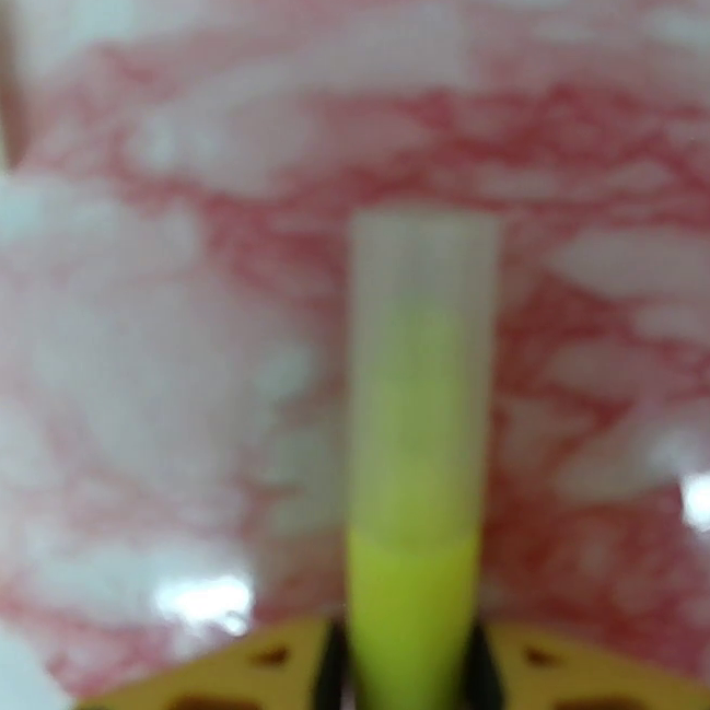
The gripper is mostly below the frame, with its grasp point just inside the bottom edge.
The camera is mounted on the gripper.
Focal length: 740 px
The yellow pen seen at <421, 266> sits 5.4 cm from the gripper's fingertips.
